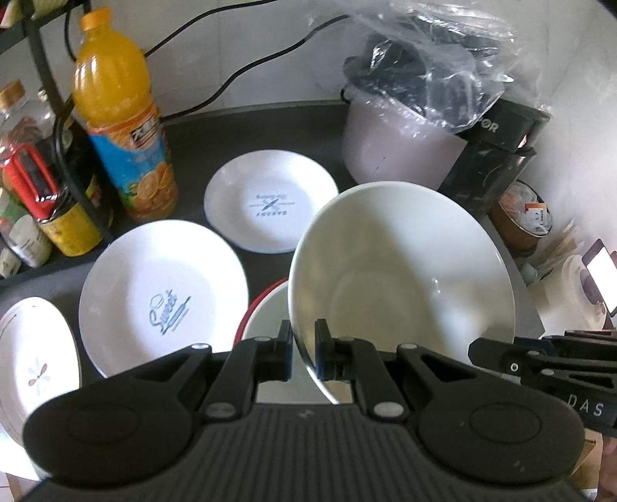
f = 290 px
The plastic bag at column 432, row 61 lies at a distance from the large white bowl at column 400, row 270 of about 8 in.
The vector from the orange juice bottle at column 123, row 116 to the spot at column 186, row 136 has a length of 9 in.
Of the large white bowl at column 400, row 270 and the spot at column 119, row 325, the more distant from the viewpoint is the spot at column 119, row 325.
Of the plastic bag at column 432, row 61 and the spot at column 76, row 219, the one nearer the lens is the plastic bag at column 432, row 61.
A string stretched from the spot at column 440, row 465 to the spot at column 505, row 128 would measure 12 in.
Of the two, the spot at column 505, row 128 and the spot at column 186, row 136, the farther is the spot at column 186, row 136.
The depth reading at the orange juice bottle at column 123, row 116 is 9 in.
